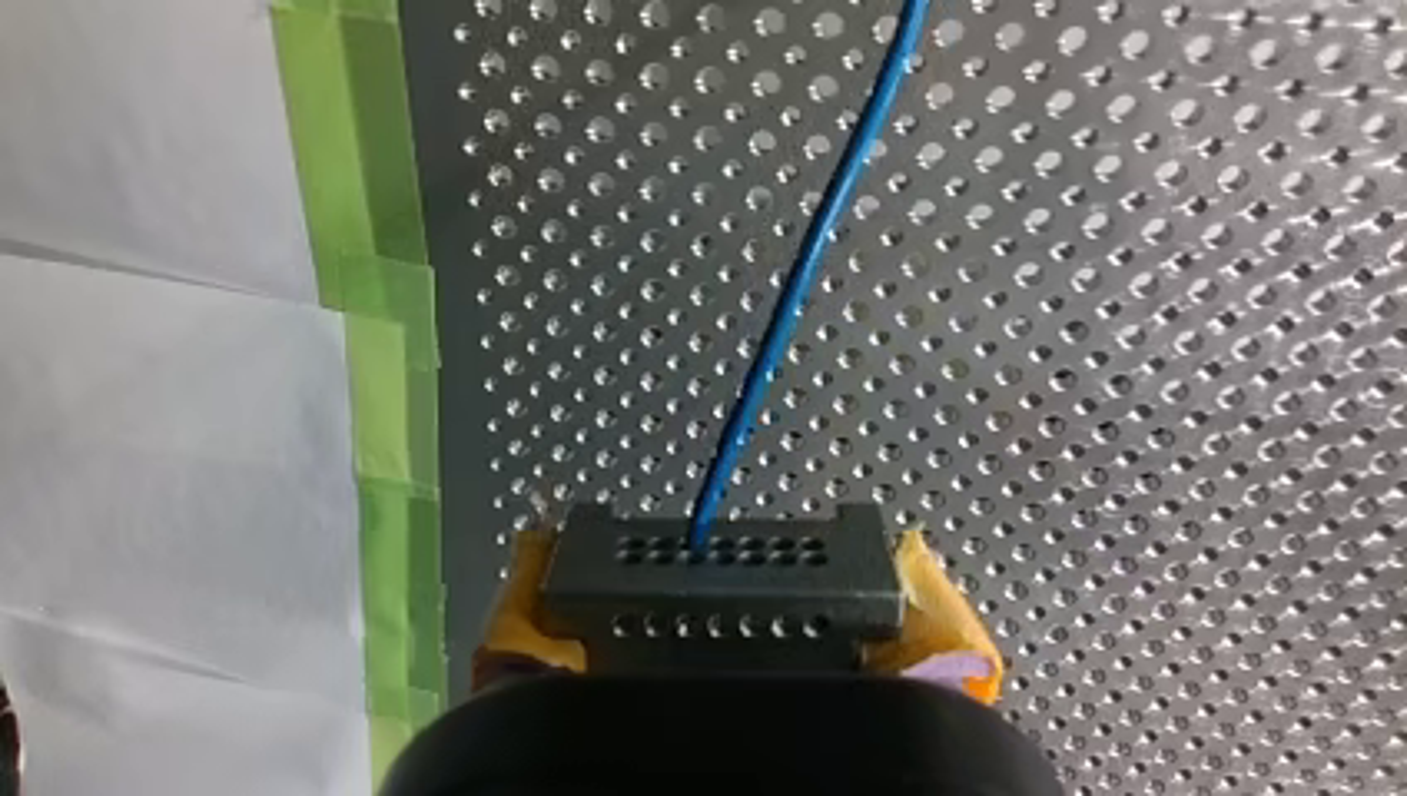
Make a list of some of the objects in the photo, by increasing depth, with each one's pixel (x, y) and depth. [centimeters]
- green tape: [346, 101], 38.0 cm
- white paper sheet: [137, 134], 40.3 cm
- white paper sheet: [180, 601], 54.1 cm

